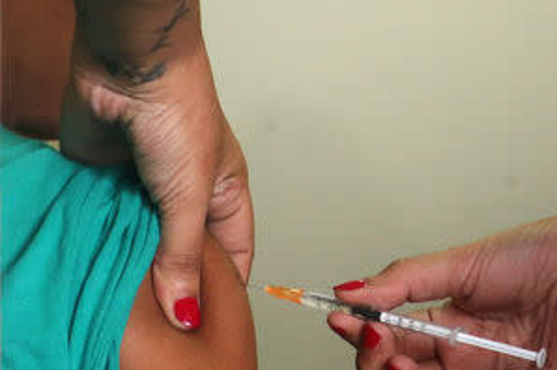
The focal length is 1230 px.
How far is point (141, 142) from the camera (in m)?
0.489
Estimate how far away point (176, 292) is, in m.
0.505
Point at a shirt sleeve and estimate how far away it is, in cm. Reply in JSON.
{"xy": [103, 284], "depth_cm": 50.6}
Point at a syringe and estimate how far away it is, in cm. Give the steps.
Location: (399, 320)
Opposite edges: (249, 286), (544, 357)
Size in pixels = sqrt((544 - 249)^2 + (357 - 286)^2) = 303 px
True size: about 13.3 cm
Depth = focal length * true size / size in pixels = 1230 * 13.3 / 303 = 54.0 cm
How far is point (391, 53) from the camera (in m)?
0.742
